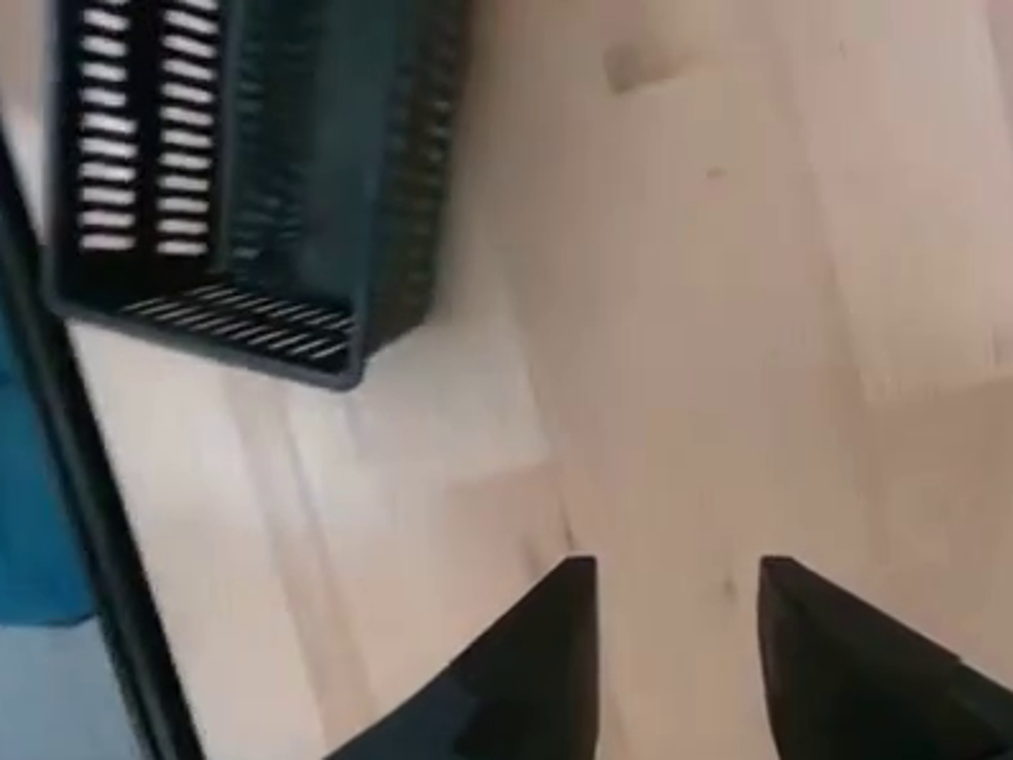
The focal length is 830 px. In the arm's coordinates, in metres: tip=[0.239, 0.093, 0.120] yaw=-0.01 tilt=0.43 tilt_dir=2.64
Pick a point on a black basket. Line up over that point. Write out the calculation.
Black basket: pixel (248, 177)
Where the gripper would land: (829, 457)
Gap right in the image ≈ -0.193 m
Gap up in the image ≈ 0.086 m
Image right, in the arm's axes = (cos(yaw), sin(yaw)) = (cos(-0.01), sin(-0.01)) = (1.000, -0.010)
Image up, in the arm's axes = (-sin(yaw), cos(yaw)) = (0.010, 1.000)
Move = gap right * image right + gap up * image up = -0.193 * (1.000, -0.010) + 0.086 * (0.010, 1.000) = (-0.192, 0.088) m
Target = tip + move = (0.239, 0.093) + (-0.192, 0.088) = (0.047, 0.181) m
Length of the move = sqrt((-0.192)^2 + 0.088^2) = 0.211 m
Lined up to begin with (within 0.02 m)? 0.211 >= 0.02, so no
